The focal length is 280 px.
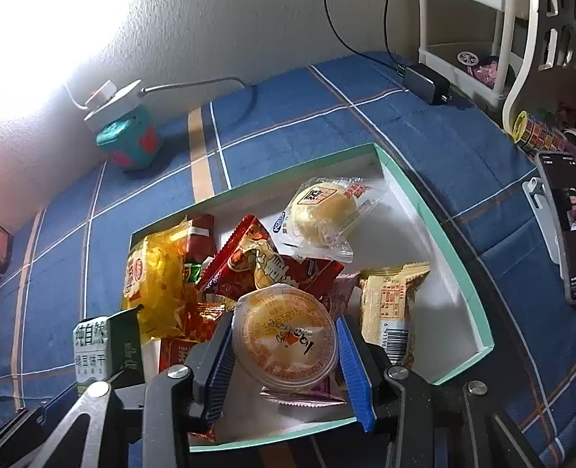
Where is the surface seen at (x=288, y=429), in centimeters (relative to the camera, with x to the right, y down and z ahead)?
(0.1, 15.3, 17.7)

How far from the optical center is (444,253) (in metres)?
0.210

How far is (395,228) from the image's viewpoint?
25.1 cm

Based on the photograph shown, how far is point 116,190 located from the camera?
384mm

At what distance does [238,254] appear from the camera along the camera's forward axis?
0.189 metres

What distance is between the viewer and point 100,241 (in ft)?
1.093

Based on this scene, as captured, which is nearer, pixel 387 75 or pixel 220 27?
pixel 220 27

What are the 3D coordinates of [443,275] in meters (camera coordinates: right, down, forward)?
(0.138, 0.035, 0.215)

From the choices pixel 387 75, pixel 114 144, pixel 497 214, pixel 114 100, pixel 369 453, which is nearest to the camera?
pixel 369 453

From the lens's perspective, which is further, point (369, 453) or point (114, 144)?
point (114, 144)

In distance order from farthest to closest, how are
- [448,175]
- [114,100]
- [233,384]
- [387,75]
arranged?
[387,75] > [114,100] > [448,175] > [233,384]

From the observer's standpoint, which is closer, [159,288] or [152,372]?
[159,288]

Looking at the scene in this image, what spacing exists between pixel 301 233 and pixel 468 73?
1.894ft

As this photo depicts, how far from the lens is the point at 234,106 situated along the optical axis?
42.9 centimetres

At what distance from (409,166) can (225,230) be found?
0.723ft

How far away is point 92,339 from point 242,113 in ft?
1.266

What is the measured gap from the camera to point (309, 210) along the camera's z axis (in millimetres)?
222

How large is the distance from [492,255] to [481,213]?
0.050 m

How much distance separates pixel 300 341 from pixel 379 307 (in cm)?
9.0

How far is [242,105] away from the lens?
0.424 metres

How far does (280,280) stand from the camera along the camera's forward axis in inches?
6.92

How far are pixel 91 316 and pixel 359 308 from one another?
314 millimetres

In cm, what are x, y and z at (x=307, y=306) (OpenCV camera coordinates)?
(0.8, 3.1, 11.6)
